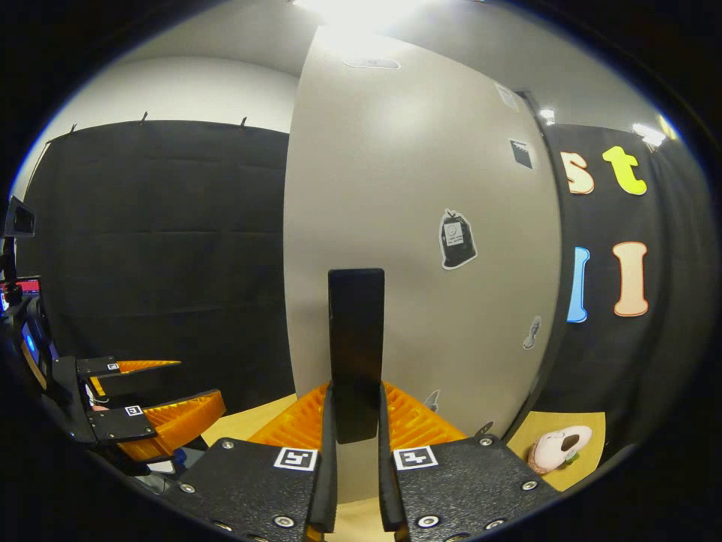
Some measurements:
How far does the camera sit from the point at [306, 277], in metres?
0.139 metres
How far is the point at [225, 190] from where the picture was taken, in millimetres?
618 millimetres
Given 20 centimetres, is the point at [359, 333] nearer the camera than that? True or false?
true
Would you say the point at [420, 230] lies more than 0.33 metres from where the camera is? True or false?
false
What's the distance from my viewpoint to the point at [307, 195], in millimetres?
136 millimetres
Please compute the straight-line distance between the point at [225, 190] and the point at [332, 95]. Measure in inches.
25.3 inches
